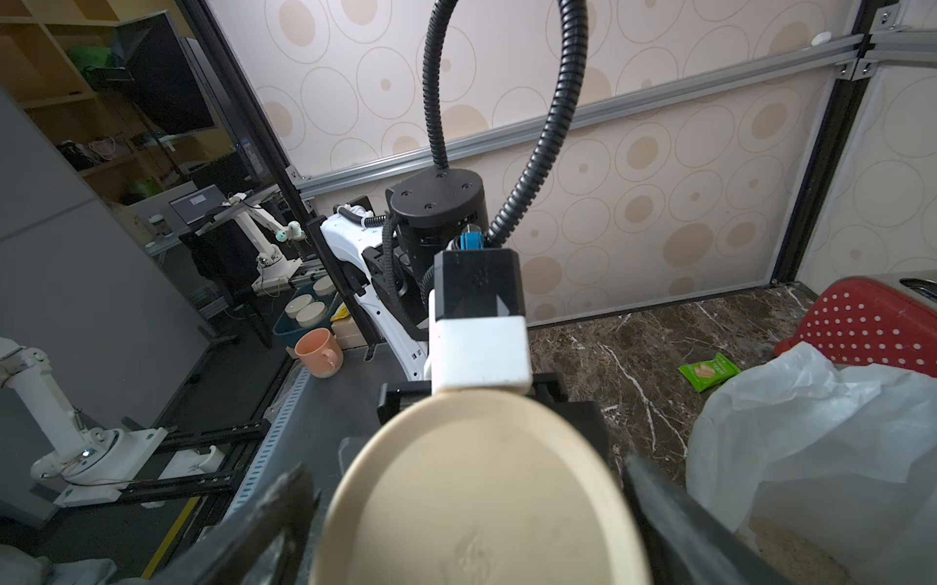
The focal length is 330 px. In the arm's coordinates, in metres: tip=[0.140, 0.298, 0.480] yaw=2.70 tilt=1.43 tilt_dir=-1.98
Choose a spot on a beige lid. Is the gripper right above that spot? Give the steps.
Beige lid: pixel (479, 494)
Spot straight below the gripper: (469, 477)
Offset right in the picture ~ 0.004 m
Offset up in the picture ~ -0.008 m
Picture right, in the arm's axes = (cos(yaw), sin(yaw)) = (cos(2.70), sin(2.70)) = (-0.904, 0.427)
Picture up, in the arm's axes = (-sin(yaw), cos(yaw)) = (-0.427, -0.904)
Move = offset right * picture right + offset up * picture up = 0.004 * (-0.904, 0.427) + (-0.008) * (-0.427, -0.904) = (0.000, 0.009) m
Goal = tip + move = (0.140, 0.298) + (0.000, 0.009) = (0.140, 0.307) m
Distance to move = sqrt(0.000**2 + 0.009**2) = 0.009 m
Lined up (within 0.02 m)? 0.009 < 0.02, so yes
